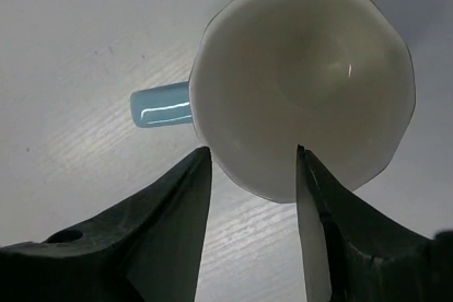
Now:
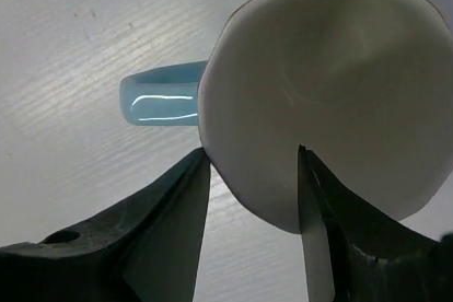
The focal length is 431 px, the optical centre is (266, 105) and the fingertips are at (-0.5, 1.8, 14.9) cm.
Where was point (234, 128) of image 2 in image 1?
[226, 126]
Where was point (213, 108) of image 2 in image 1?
[205, 107]
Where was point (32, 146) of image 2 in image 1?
[64, 171]
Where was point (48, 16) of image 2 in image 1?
[73, 56]
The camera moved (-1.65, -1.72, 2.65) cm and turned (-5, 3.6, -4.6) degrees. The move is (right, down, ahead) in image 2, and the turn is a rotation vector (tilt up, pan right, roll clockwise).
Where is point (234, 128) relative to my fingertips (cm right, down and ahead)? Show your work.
Match in image 1: (226, 126)
Lens distortion: small
With the camera's turn undone = (226, 126) rotated by (5, -3.6, 4.6) degrees = (198, 84)
Shift in y = 84 - 128 = -44 px
Pixels from centre = 84 - 105 = -21 px
Depth = (focal length · move down - pixels from centre · move ahead) / shift = (431 · (-1.72) - (-21) · 2.65) / (-44) = (-741.32 - (-55.65)) / (-44) = -685.67 / (-44) = 15.6 cm
Right of the camera = (x - centre x) · depth / focal length = (234 - 266) · 15.6 / 431 = -1.2 cm
Down from the camera = (y - centre y) · depth / focal length = (128 - 105) · 15.6 / 431 = 0.8 cm
Offset = (right, down, depth) - fingertips = (-1.2, 0.8, 15.6) - (-0.5, 1.8, 14.9) = (-0.7, -1.0, 0.7) cm
Between the fingers? maybe
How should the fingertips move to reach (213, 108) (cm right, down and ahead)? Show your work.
Match in image 1: (205, 107)
Lens distortion: small
With the camera's turn undone = (205, 107) rotated by (5, -3.6, 4.6) degrees = (178, 63)
Shift in y = 63 - 108 = -45 px
Pixels from centre = 63 - 105 = -42 px
Depth = (focal length · move down - pixels from centre · move ahead) / shift = (431 · (-1.72) - (-42) · 2.65) / (-45) = (-741.32 - (-111.3)) / (-45) = -630.02 / (-45) = 14.0 cm
Right of the camera = (x - centre x) · depth / focal length = (213 - 266) · 14.0 / 431 = -1.7 cm
Down from the camera = (y - centre y) · depth / focal length = (108 - 105) · 14.0 / 431 = 0.1 cm
Offset = (right, down, depth) - fingertips = (-1.7, 0.1, 14.0) - (-0.5, 1.8, 14.9) = (-1.2, -1.7, -0.9) cm
Between the fingers? no
